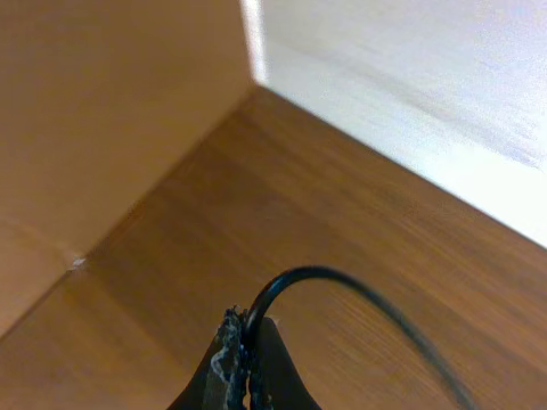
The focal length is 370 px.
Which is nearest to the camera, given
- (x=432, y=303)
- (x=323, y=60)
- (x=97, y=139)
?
(x=97, y=139)

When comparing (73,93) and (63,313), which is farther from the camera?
(63,313)

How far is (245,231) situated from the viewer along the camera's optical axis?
54.3 cm

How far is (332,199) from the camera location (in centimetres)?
55.9

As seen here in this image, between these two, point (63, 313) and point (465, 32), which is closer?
point (465, 32)

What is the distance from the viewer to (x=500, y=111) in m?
0.41

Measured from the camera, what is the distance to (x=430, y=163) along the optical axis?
542 mm

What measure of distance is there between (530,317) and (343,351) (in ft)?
0.78

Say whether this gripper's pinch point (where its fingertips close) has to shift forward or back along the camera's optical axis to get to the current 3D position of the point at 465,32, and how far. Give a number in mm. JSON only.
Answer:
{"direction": "forward", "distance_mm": 272}

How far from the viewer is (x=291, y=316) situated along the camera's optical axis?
1.604ft

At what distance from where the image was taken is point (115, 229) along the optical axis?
0.55 metres

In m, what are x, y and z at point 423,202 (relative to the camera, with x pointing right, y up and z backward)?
(0.218, 0.004, -0.550)

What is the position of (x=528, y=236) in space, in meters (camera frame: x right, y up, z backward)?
(0.349, -0.043, -0.520)

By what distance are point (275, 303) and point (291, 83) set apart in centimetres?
35.2

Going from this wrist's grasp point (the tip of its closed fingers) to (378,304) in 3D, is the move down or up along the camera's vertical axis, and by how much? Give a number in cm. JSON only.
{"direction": "down", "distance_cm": 9.6}

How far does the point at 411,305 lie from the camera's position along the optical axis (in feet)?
1.60

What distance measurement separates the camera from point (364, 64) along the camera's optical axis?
0.48 metres

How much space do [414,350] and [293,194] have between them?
0.26 meters

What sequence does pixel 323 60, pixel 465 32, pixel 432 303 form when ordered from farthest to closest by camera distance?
1. pixel 323 60
2. pixel 432 303
3. pixel 465 32

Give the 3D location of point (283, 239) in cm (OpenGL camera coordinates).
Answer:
(1.3, -5.0, -53.5)

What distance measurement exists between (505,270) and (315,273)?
25.1 cm

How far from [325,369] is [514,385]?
0.22 metres

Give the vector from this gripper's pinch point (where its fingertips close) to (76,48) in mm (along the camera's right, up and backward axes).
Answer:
(-190, 190, -261)

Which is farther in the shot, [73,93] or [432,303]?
[432,303]

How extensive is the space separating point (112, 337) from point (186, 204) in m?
0.21

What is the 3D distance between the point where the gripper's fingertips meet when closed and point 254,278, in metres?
0.42

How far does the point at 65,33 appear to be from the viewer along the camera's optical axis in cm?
33.9
